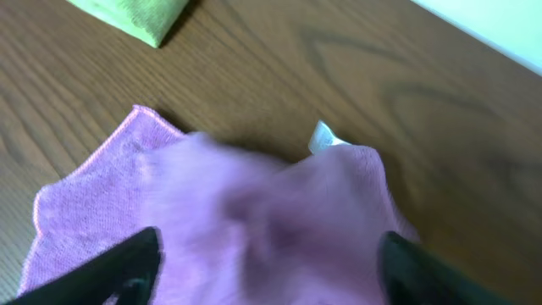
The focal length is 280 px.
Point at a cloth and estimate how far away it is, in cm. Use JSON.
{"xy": [273, 225], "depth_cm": 17.5}
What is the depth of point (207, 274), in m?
0.175
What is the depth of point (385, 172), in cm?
21.9
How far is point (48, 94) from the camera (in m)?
0.239
